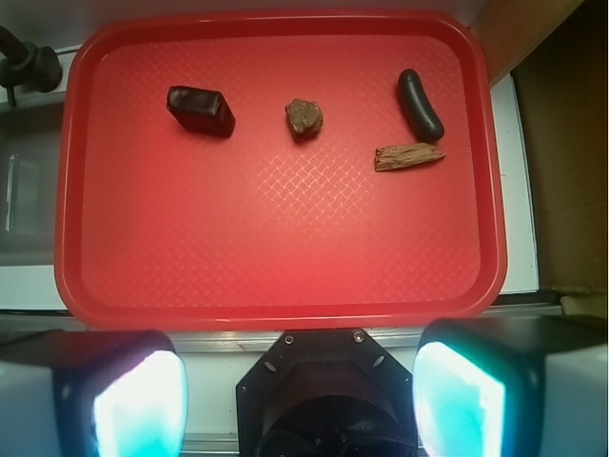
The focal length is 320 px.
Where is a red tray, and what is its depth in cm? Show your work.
Position in the image: (76, 190)
Edges: (59, 174), (498, 168)
Apparent size = sqrt((498 - 59)**2 + (174 - 168)**2) = 439 px
Physical size ~ 41.2 cm
Distance = focal length * physical size / apparent size = 320 * 41.2 / 439 = 30.0 cm
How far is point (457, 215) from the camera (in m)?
0.294
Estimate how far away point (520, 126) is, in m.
0.309
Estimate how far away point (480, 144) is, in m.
0.294
